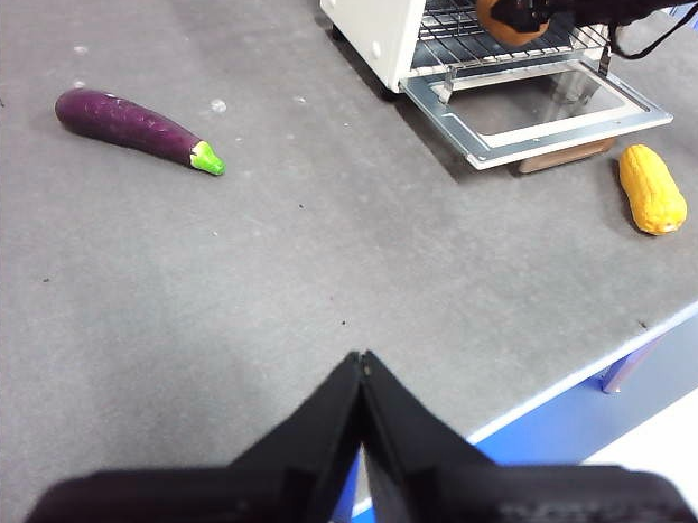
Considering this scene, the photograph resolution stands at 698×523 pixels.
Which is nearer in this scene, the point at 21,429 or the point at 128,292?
the point at 21,429

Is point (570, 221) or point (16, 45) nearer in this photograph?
point (570, 221)

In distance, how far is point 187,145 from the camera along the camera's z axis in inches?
18.88

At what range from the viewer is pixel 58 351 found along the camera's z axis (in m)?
0.366

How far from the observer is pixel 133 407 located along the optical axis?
1.143 feet

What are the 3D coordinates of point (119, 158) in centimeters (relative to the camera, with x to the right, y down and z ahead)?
(-21.9, -9.9, 49.4)

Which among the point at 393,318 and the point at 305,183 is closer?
the point at 393,318

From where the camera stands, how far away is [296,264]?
1.451ft

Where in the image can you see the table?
(275, 253)

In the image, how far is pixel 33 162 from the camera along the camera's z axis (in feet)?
1.559

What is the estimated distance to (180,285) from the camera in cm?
41.4

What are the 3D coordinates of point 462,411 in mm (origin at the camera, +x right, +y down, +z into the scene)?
(84, 112, 376)

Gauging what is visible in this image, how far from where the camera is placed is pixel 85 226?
1.438 feet

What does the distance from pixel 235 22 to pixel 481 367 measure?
547mm

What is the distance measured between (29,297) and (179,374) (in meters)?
0.133

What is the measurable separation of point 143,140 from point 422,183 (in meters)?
0.275

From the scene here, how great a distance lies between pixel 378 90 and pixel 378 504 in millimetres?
585

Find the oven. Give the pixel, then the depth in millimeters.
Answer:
(380, 29), 565 millimeters

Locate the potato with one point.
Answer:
(508, 35)

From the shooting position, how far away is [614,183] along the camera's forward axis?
0.572 metres
